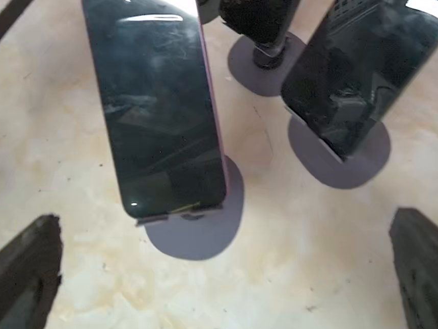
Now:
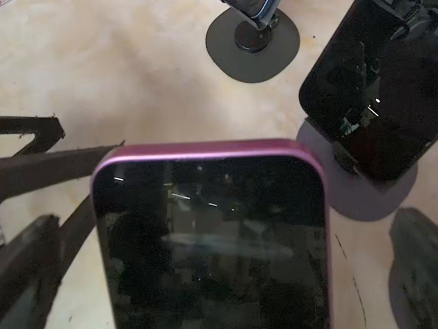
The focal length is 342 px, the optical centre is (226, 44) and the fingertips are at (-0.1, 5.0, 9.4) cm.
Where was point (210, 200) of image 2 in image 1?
out of view
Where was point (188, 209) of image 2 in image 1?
[129, 1]
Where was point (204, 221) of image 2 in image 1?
[139, 8]
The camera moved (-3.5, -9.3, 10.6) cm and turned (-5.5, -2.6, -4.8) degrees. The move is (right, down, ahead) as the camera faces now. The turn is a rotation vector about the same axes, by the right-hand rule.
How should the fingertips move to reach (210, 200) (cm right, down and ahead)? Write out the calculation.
In image 1: out of view, so can't triangulate
Estimated depth ≈ 9.9 cm
Right of the camera ≈ -0.5 cm
Down from the camera ≈ 4.2 cm
Offset = (right, down, depth) − fingertips = (-0.5, 4.2, 9.9) − (-0.1, 5.0, 9.4) = (-0.4, -0.8, 0.5) cm
Would closing now pinch that exact spot? maybe
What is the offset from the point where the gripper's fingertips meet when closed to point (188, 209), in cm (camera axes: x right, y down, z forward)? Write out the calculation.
In image 1: (129, 1)
Lens distortion: small
Corrected for the turn = (129, 1) rotated by (5.5, 2.6, 4.8) degrees = (149, -40)
Parallax in y = -40 − 209 = -249 px
Pixels from centre = -40 − 44 = -84 px
Depth = (focal length × move down − pixels from centre × move ahead) / parallax = (342 × (-9.3) − (-84) × 10.6) / (-249) = (-3180.6 − (-890.4)) / (-249) = -2290.2 / (-249) = 9.2 cm
Right of the camera ≈ -1.0 cm
Down from the camera ≈ 4.1 cm
Offset = (right, down, depth) − fingertips = (-1.0, 4.1, 9.2) − (-0.1, 5.0, 9.4) = (-0.9, -0.9, -0.2) cm
Would closing now pinch that exact spot? yes
